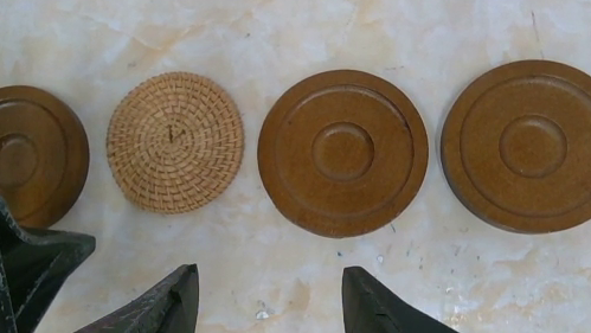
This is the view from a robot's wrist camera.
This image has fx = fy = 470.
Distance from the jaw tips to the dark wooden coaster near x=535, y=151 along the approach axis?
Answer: approx. 0.134 metres
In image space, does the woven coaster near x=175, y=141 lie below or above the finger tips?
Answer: above
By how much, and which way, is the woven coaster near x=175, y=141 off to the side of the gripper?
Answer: left by 0.068 metres
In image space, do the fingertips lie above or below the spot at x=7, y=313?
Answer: above
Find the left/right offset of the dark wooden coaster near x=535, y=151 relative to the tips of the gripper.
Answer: right by 0.163 metres
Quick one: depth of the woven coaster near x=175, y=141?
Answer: approx. 0.317 metres
